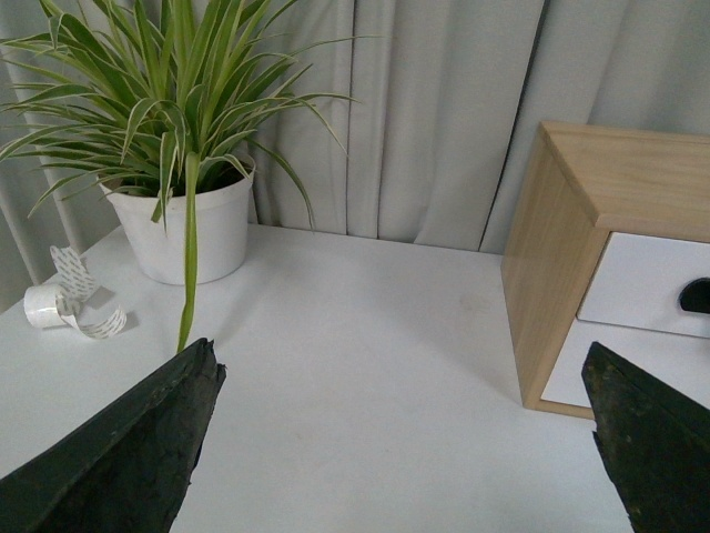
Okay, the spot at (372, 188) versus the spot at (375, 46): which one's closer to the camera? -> spot at (375, 46)
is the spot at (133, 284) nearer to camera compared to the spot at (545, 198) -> no
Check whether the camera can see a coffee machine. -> no
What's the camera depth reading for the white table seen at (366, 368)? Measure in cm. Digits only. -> 46.6
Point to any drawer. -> (649, 283)
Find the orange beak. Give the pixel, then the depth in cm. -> not found
